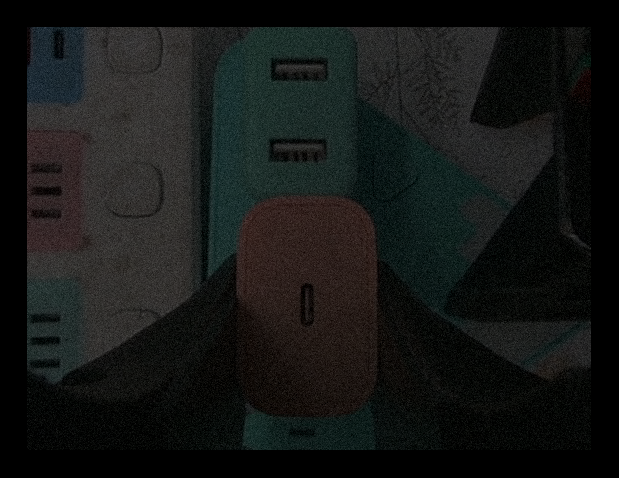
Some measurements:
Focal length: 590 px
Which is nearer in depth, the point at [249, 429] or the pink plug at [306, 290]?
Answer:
The nearer one is the pink plug at [306, 290].
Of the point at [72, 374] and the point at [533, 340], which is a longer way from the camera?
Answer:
Probably the point at [533, 340].
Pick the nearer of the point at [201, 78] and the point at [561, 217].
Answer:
The point at [561, 217], by the look of it.
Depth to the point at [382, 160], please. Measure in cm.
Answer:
Maybe 16.3 cm.
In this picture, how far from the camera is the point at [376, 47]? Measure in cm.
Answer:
I'd estimate 21.2 cm.
